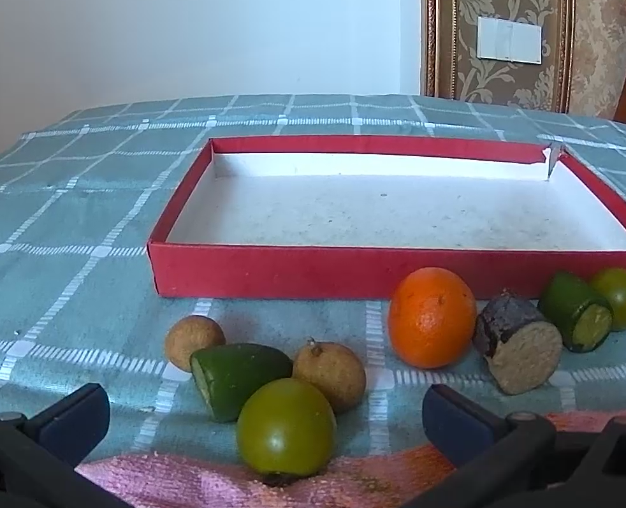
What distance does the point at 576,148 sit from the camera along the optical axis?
51.9 cm

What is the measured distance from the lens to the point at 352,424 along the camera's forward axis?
6.98 inches

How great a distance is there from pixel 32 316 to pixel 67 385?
69 millimetres

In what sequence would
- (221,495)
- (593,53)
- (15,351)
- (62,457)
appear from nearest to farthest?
(62,457), (221,495), (15,351), (593,53)

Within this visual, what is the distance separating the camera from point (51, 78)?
2.606ft

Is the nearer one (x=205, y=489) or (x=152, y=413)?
(x=205, y=489)

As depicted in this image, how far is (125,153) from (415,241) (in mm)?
333

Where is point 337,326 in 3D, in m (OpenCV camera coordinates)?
(0.012, 0.036, 0.232)

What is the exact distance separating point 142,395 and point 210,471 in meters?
0.059

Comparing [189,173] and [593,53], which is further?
[593,53]

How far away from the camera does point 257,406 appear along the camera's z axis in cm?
14.8

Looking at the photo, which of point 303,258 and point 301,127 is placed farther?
point 301,127

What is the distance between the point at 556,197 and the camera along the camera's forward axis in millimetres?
370

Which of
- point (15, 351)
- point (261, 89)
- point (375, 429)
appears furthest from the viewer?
point (261, 89)

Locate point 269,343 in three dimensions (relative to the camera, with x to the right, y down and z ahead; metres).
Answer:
(-0.020, 0.042, 0.221)

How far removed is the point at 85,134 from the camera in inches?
22.13

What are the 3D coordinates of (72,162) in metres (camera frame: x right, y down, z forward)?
(-0.259, -0.102, 0.462)

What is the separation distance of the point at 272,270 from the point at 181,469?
0.115 m

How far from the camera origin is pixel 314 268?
0.235 m

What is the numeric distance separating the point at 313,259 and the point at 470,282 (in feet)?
0.270

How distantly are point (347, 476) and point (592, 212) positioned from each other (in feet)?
0.985

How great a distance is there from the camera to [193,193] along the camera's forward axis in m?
0.326

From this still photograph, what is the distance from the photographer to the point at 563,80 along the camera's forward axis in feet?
3.109
